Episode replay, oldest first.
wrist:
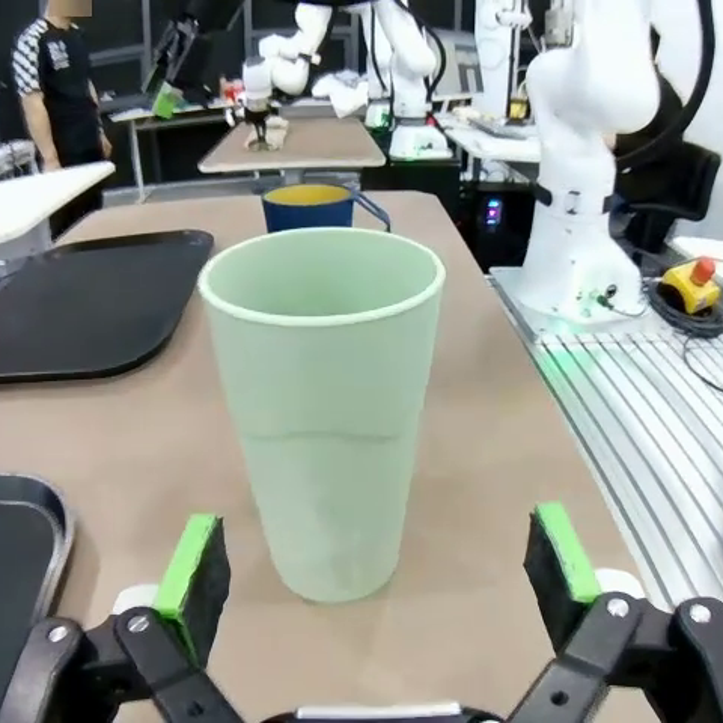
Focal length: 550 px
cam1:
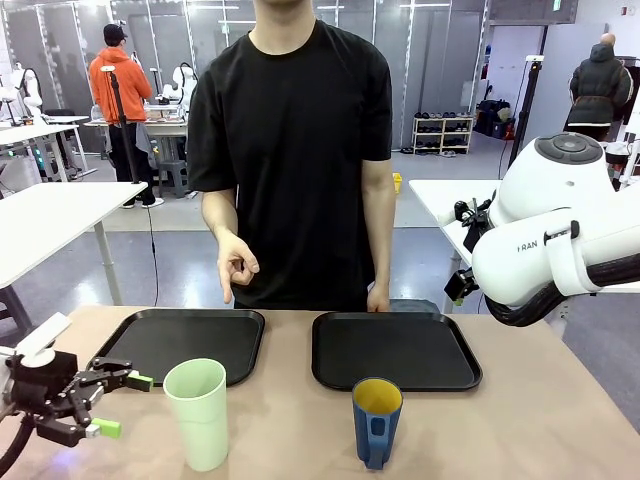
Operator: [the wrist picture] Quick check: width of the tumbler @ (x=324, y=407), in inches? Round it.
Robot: Approx. 3 inches
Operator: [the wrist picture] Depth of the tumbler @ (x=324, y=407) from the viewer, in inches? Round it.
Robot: Approx. 7 inches
